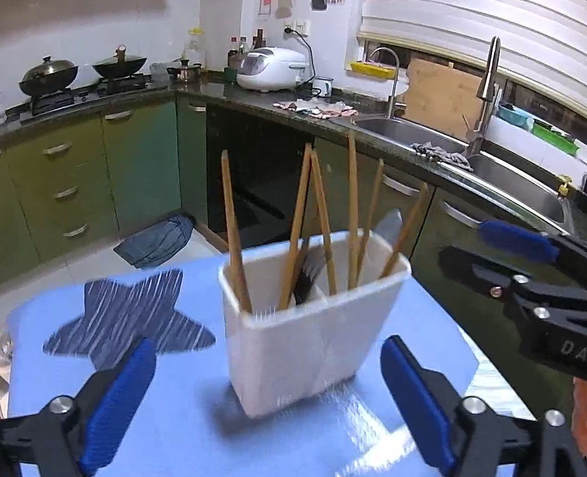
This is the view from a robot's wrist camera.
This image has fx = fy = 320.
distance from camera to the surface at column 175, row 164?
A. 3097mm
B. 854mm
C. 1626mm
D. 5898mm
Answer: C
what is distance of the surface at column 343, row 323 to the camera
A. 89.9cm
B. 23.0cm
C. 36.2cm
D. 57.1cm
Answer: B
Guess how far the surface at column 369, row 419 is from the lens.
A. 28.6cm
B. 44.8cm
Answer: A
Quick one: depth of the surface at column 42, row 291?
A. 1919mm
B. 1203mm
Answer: B
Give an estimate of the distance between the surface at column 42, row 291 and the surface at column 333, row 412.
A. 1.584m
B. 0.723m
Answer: A
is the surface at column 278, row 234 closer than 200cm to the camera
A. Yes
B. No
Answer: A
